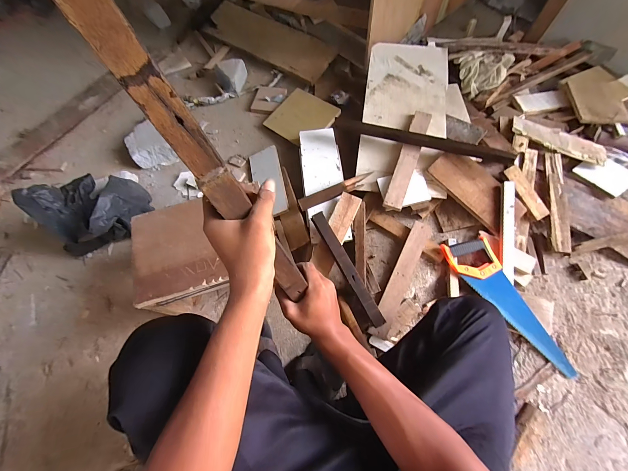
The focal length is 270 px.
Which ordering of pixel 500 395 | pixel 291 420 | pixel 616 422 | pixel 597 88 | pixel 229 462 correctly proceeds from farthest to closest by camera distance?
1. pixel 597 88
2. pixel 616 422
3. pixel 500 395
4. pixel 291 420
5. pixel 229 462

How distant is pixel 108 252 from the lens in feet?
2.794

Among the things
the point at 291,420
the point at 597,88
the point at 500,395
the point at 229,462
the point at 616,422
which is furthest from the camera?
the point at 597,88

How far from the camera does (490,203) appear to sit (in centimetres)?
77.6

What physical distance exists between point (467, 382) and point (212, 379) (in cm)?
41.6

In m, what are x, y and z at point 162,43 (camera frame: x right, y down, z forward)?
(-0.703, -0.897, 1.259)

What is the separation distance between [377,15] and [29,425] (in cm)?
154.8

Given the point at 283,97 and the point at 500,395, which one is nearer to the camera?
the point at 500,395

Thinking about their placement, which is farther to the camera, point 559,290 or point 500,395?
point 559,290

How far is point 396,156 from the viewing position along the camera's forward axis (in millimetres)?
823

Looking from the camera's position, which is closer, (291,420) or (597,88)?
(291,420)

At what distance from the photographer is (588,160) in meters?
0.822

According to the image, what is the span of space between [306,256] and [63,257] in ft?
2.518

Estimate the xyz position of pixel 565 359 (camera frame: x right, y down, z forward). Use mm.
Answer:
(648, 320, 697)

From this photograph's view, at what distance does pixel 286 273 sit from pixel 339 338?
0.430 feet

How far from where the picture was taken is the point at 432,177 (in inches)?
31.27

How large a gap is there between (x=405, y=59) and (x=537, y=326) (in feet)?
2.990

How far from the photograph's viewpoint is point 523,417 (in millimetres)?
648

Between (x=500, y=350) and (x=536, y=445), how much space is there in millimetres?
368

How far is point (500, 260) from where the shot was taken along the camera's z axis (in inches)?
29.69

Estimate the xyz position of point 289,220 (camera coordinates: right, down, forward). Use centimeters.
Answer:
(-7.3, -4.7, 81.6)

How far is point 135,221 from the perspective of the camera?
0.640 meters

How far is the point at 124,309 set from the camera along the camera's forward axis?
2.614 feet
